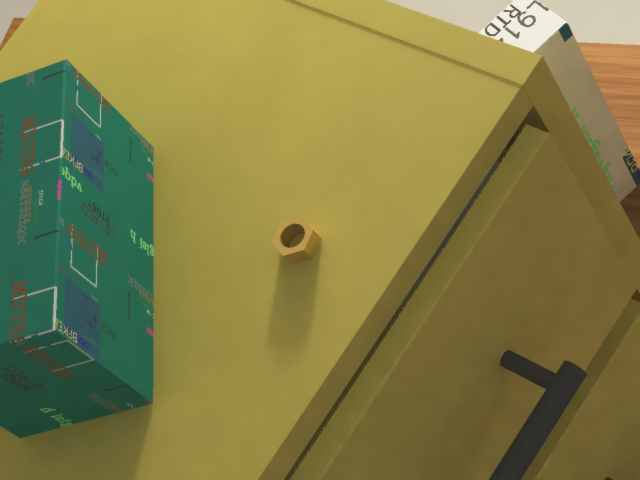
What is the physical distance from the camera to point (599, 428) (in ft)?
2.394

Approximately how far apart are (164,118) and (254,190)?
0.224ft

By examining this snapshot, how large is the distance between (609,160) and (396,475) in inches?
14.35

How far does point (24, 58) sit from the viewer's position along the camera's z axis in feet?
2.361

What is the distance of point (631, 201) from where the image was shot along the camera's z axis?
93.4 cm

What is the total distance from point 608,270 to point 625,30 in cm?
135.6

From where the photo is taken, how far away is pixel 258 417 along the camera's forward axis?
0.564 m

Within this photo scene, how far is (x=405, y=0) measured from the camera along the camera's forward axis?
7.084 ft

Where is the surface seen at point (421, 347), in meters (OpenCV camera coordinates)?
(0.040, 0.042, 0.579)

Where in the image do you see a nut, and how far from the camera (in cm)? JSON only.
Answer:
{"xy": [290, 233], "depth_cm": 59.5}

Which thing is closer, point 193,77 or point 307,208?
point 307,208

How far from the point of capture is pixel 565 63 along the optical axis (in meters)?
0.821

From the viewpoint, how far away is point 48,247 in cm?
55.2

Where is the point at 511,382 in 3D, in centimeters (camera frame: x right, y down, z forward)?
(8.4, 6.2, 64.4)

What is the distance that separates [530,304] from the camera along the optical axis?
0.631 meters

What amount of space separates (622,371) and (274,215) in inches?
8.57

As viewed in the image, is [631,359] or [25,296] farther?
[631,359]

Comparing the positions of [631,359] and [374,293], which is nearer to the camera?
[374,293]
